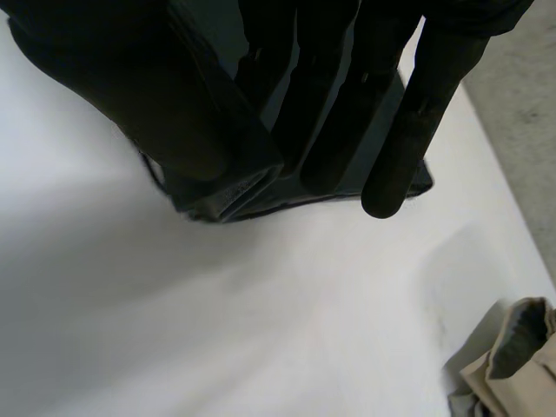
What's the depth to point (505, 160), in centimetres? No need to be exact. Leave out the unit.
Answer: 60
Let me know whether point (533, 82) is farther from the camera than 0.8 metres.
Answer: No
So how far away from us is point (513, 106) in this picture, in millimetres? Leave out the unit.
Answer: 578
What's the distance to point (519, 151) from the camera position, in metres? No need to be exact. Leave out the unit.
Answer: 0.58
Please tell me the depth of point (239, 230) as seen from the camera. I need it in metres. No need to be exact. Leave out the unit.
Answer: 0.24
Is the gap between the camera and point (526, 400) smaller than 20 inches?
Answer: Yes
